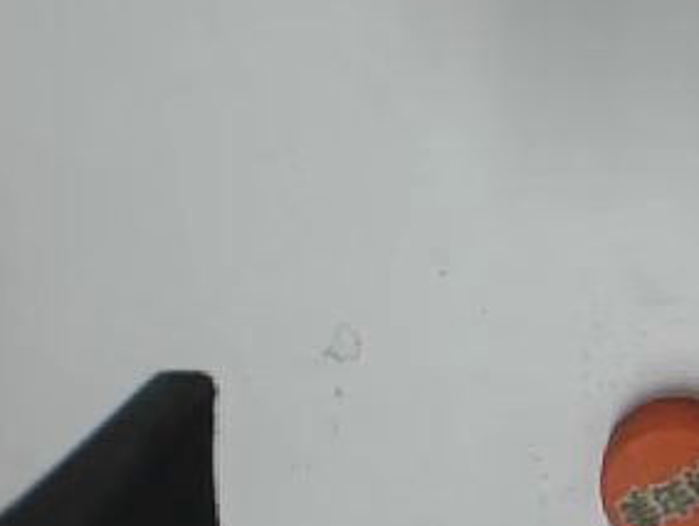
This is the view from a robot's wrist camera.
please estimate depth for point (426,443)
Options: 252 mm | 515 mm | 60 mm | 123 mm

252 mm

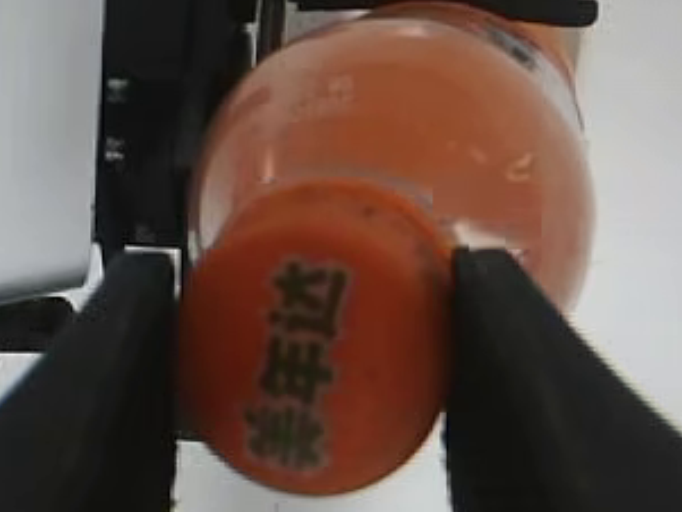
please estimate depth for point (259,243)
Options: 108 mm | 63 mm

108 mm

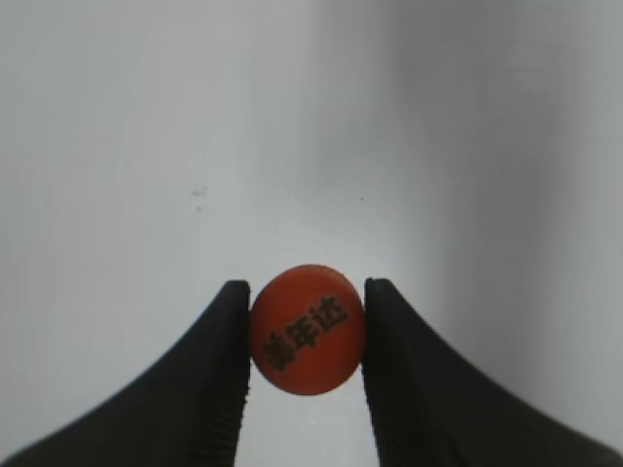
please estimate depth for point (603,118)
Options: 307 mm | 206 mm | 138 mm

206 mm

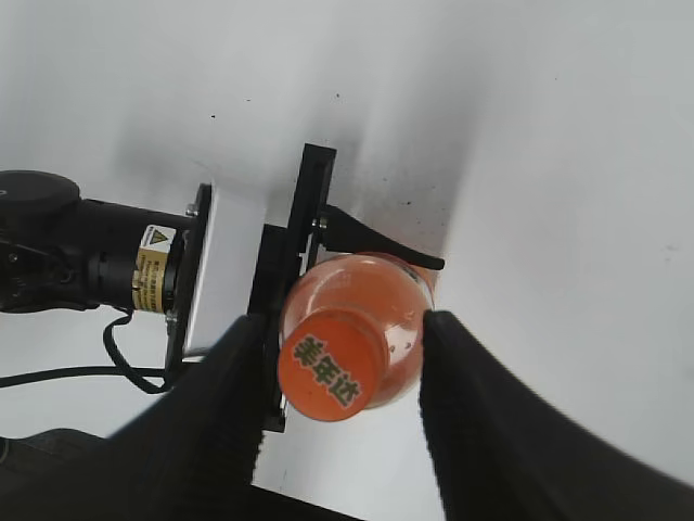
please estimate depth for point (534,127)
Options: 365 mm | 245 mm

365 mm

